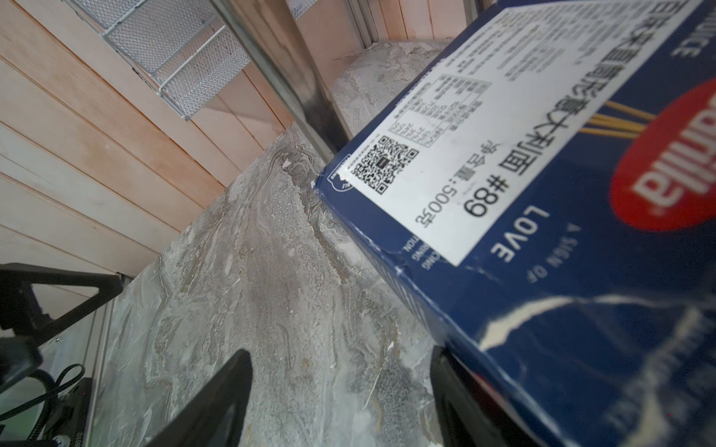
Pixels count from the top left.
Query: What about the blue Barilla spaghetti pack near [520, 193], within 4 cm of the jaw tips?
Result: no
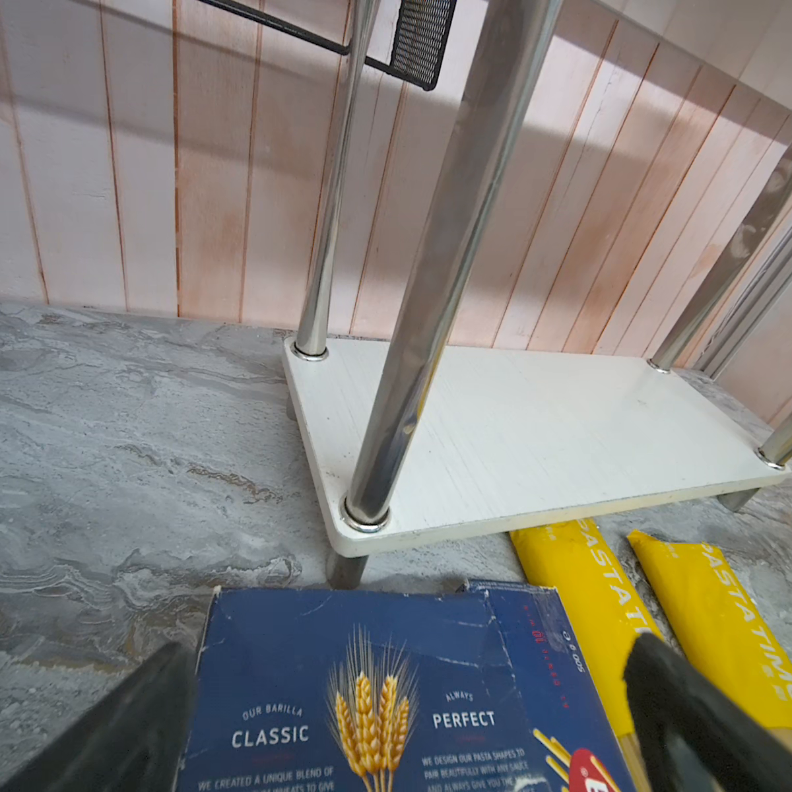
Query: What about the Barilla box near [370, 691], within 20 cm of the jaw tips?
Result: yes
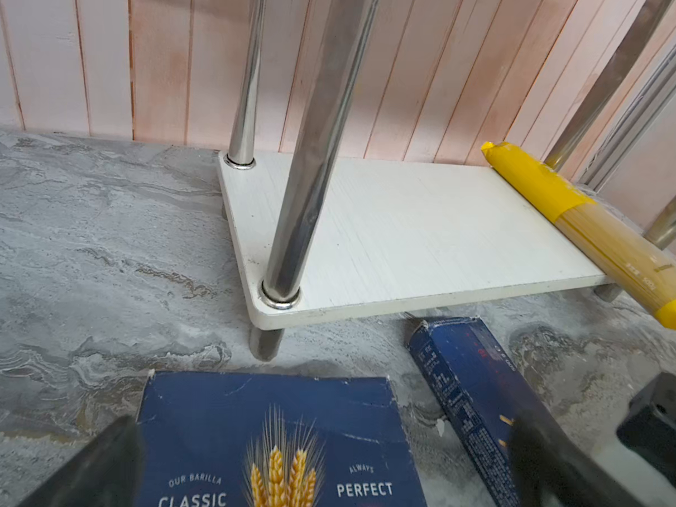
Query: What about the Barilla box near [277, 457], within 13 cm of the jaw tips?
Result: yes
